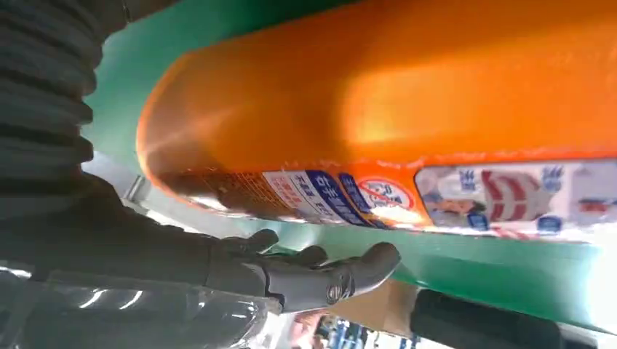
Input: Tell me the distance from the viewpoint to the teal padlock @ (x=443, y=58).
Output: This photo doesn't show any teal padlock.
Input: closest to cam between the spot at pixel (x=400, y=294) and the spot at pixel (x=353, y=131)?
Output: the spot at pixel (x=353, y=131)
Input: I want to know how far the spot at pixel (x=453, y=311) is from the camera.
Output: 25.1 inches
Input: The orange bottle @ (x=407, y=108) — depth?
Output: 2.5 inches
